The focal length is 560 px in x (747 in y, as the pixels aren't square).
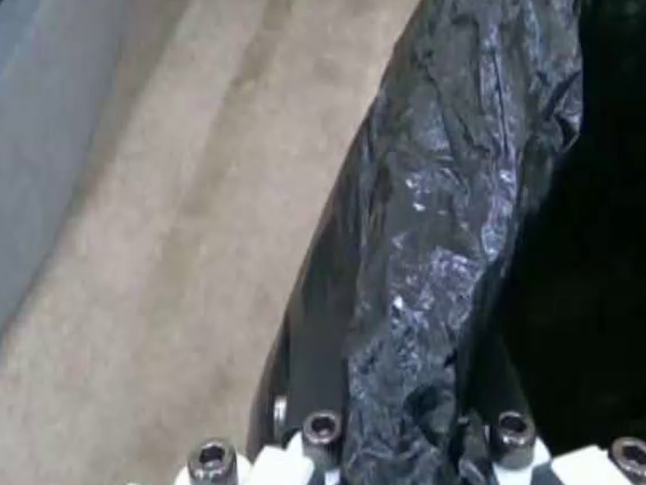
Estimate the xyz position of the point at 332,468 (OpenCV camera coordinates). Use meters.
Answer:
(0.002, 0.029, 0.095)

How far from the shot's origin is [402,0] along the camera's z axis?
0.962 m

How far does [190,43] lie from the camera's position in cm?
88.2

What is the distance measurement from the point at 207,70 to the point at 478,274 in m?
0.801

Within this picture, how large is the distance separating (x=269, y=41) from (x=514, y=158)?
0.825 m

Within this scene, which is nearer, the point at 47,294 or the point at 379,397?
the point at 379,397

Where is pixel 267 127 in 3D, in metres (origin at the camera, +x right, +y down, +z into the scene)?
(-0.076, -0.119, 0.788)

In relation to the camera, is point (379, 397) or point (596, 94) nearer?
point (379, 397)

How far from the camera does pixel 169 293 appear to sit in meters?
0.637

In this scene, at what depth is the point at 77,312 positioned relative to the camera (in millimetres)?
623

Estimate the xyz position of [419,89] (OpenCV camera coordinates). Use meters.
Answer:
(0.020, -0.023, 0.116)

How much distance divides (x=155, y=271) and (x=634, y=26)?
57.7 centimetres

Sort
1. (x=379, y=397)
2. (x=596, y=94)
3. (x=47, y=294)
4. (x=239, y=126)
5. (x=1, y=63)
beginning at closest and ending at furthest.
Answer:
(x=379, y=397) → (x=596, y=94) → (x=1, y=63) → (x=47, y=294) → (x=239, y=126)

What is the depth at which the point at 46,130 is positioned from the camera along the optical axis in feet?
2.071

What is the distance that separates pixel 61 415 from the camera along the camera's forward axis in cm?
55.7

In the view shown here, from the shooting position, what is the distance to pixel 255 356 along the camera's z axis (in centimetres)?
59.6

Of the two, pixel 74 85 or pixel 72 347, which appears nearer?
pixel 72 347

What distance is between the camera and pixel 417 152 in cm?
10.9

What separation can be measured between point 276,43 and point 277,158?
0.197 m

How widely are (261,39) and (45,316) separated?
46.0cm

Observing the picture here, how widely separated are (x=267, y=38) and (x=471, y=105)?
0.823 m

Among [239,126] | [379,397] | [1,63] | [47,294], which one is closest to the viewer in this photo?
[379,397]

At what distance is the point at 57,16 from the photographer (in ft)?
2.117
